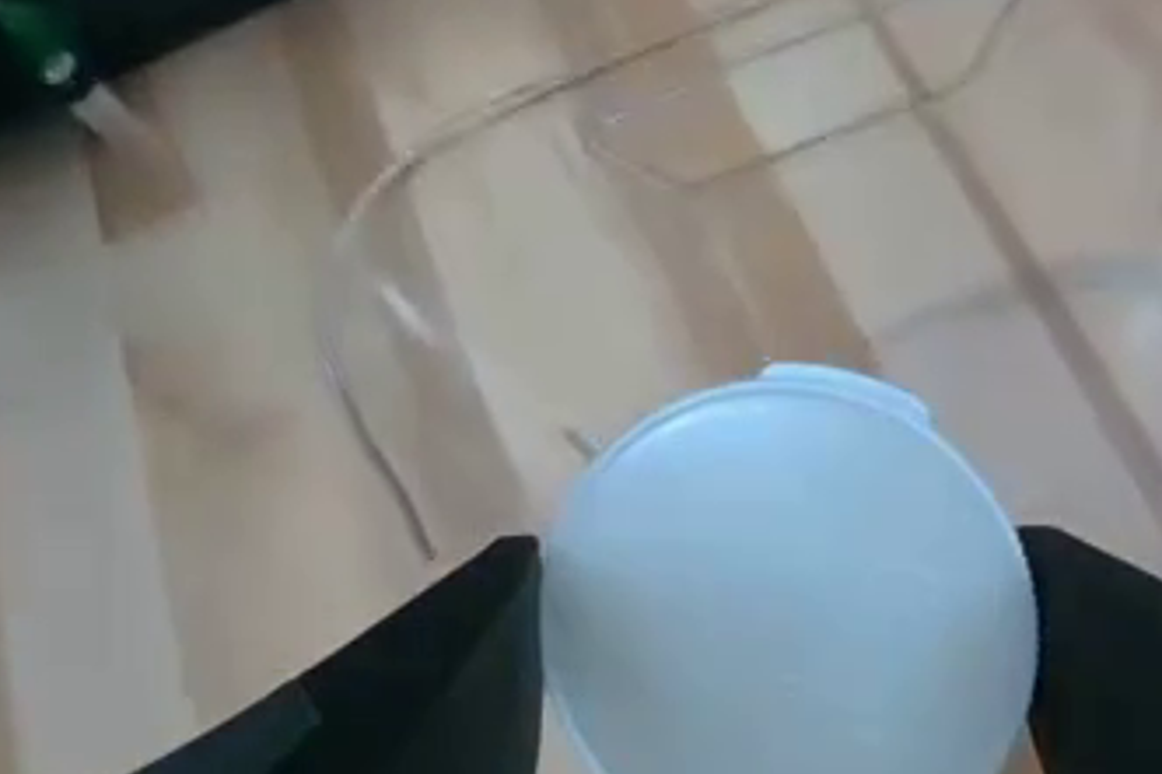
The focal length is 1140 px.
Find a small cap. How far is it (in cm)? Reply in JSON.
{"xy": [785, 579], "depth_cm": 10.0}
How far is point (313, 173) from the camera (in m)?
0.313
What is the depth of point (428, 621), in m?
0.085
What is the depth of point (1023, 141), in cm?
27.1
